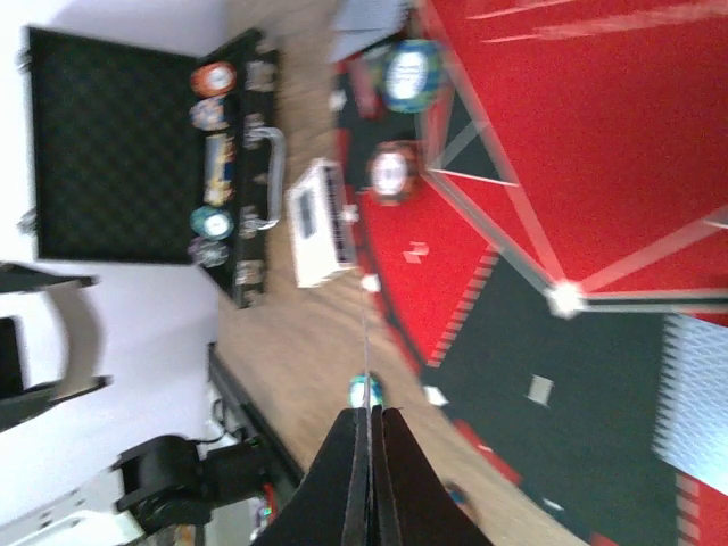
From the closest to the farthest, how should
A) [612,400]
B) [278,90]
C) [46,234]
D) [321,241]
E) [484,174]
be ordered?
[612,400] → [484,174] → [321,241] → [278,90] → [46,234]

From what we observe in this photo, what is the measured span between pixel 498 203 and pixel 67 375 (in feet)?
0.783

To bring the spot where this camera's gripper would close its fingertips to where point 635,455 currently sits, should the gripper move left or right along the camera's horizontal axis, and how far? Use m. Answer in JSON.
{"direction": "right", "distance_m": 0.104}

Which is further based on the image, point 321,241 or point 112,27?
point 112,27

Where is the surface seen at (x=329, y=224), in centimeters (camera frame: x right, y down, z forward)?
(-2.5, -3.7, 34.3)

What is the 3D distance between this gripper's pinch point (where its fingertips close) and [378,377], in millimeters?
234

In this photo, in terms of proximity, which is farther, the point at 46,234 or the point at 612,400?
the point at 46,234

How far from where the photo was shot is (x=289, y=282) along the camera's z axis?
0.458 m

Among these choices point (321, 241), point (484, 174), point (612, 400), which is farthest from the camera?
point (321, 241)

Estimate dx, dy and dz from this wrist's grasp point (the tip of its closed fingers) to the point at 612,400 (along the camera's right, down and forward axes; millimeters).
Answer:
(99, 17, 82)

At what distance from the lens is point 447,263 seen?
256 mm

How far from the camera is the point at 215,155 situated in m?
0.592

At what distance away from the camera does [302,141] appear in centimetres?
42.2

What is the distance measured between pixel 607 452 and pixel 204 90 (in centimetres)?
60.3

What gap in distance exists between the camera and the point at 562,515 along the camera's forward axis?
198mm

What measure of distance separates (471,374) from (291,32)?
14.67 inches

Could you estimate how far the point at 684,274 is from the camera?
0.506ft

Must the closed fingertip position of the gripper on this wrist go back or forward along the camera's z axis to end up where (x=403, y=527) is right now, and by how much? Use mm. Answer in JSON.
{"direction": "back", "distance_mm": 42}

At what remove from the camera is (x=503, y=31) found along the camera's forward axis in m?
0.216

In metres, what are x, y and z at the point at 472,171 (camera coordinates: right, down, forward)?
(0.059, -0.054, 0.236)

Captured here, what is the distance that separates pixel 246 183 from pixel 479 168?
306 millimetres

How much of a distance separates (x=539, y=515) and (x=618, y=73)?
0.651 ft

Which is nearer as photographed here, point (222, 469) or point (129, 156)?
point (222, 469)

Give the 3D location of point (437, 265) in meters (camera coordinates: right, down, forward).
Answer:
(0.045, -0.004, 0.263)

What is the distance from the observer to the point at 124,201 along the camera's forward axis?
628 mm

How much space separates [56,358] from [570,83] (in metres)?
0.750

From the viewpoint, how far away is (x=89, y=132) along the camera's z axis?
0.593 m
